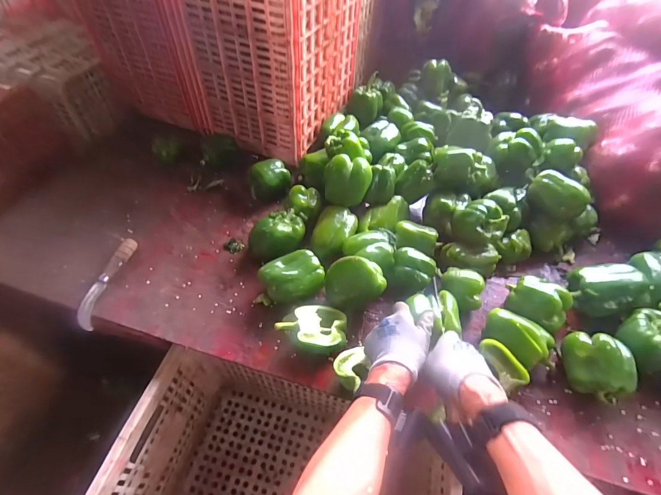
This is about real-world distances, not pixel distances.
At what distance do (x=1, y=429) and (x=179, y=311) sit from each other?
0.813 m

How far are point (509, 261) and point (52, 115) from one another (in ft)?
4.651

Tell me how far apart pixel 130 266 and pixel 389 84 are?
957mm

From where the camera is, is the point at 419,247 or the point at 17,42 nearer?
the point at 419,247

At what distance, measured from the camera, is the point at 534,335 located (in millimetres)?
550

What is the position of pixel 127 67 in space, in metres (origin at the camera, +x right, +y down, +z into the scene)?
(-0.629, -0.556, 1.043)

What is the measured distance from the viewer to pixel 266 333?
1.988 feet

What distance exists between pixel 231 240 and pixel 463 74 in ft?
3.458

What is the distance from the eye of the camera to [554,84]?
104.5 cm

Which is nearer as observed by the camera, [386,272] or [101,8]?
[386,272]

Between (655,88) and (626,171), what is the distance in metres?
0.241

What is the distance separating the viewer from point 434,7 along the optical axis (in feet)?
3.883

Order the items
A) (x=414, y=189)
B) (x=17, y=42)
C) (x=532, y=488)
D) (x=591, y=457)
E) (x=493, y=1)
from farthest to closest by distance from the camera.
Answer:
(x=17, y=42), (x=493, y=1), (x=414, y=189), (x=591, y=457), (x=532, y=488)

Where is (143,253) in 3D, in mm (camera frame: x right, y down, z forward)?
(-415, 15, 741)

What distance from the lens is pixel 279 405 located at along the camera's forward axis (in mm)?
875

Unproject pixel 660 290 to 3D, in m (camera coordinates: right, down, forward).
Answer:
(0.601, 0.079, 0.634)

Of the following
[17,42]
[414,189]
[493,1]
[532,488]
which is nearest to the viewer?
[532,488]

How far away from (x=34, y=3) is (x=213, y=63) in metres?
1.300

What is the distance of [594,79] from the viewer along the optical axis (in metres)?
0.969

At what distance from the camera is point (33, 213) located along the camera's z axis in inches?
42.93

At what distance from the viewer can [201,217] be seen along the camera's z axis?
32.15 inches

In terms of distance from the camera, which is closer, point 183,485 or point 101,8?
point 183,485

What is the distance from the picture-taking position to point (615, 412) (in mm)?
552
